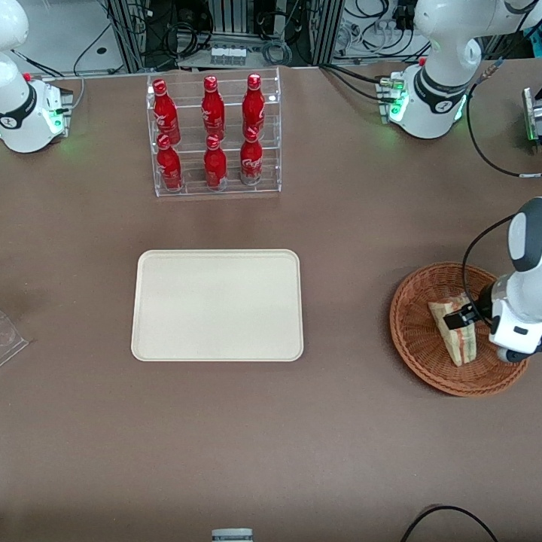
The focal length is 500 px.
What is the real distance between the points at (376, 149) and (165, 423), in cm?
83.6
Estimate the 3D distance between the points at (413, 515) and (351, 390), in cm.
25.3
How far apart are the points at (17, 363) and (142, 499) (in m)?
0.400
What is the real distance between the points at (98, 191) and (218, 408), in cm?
61.5
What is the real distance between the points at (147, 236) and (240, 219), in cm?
23.1
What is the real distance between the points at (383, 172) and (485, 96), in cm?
36.8
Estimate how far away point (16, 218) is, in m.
1.231
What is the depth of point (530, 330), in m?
0.753
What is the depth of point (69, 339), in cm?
110.7
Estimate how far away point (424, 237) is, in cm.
116.0
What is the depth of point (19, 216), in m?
1.233
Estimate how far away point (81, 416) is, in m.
1.043
